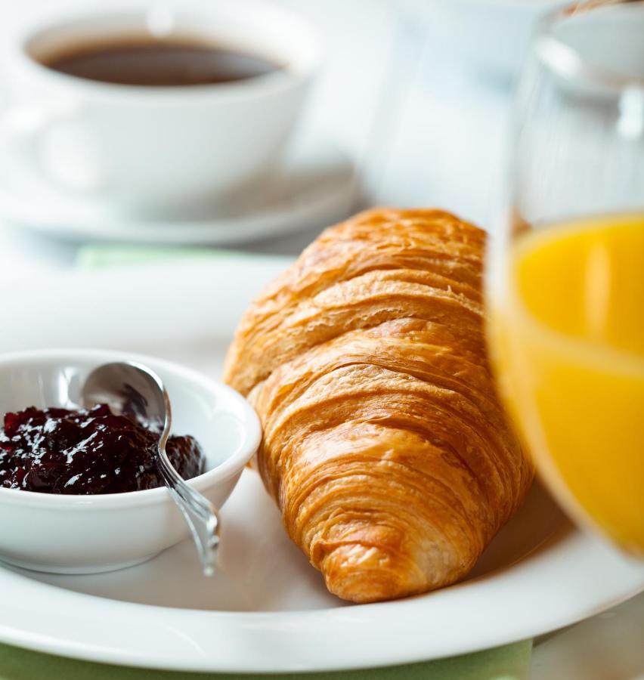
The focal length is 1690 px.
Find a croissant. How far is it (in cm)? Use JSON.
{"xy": [382, 406], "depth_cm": 40.7}
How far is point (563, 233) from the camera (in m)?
0.331
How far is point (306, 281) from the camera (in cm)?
44.3
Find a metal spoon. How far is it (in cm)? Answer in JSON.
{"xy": [158, 410], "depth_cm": 43.7}
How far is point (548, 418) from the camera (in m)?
0.320
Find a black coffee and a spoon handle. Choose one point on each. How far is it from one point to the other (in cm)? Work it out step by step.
Black coffee: at (158, 63), depth ≈ 68.3 cm
Spoon handle: at (190, 503), depth ≈ 38.8 cm
Offset in the image plane ≈ 15.4 cm
Depth offset = 68.3 - 38.8 = 29.5 cm
Distance = sqrt(offset in the image plane^2 + depth offset^2) = sqrt(15.4^2 + 29.5^2) = 33.3 cm
